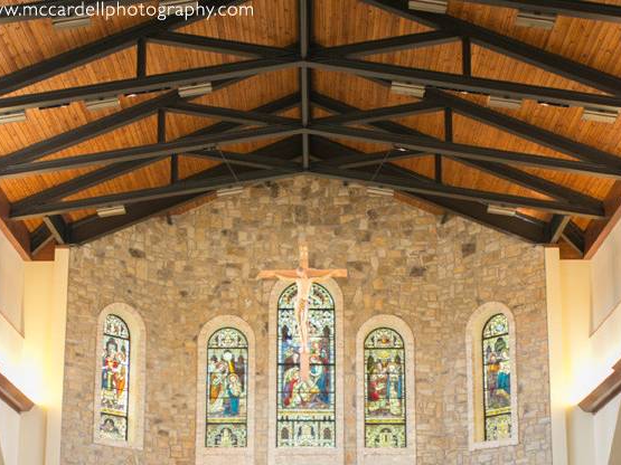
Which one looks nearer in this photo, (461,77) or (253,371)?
(461,77)

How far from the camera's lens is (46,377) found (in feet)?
74.0

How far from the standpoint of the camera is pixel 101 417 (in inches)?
906

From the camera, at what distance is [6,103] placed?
58.2 ft

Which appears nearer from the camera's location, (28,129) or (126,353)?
(28,129)

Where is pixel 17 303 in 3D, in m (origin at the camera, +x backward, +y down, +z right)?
(-22.60, 1.13, -4.66)

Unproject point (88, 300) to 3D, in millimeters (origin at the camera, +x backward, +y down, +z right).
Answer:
(-23198, 1103, -3610)

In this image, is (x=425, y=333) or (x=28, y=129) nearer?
(x=28, y=129)

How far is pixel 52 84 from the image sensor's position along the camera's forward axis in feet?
62.8

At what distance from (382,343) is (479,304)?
1.82 m

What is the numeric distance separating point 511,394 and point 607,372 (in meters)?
2.04

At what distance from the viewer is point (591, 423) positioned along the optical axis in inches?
867

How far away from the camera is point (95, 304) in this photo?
2329cm

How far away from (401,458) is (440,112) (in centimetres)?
594

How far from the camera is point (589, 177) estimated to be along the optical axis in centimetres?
2127

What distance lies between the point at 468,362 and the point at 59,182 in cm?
726

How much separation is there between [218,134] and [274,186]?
181 inches

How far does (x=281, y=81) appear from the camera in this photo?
21.7 metres

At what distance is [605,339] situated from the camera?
21495 millimetres

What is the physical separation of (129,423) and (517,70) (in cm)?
890

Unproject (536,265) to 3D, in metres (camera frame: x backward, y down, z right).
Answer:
(-23.01, 0.53, 3.65)
